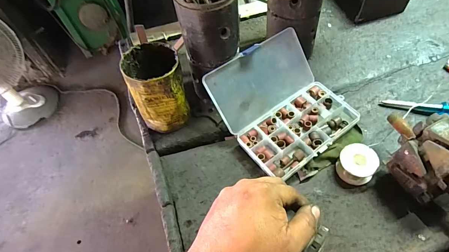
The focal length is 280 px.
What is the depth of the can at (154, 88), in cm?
41.3
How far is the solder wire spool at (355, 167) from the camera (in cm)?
41.0
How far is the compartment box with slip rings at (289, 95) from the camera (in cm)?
42.1
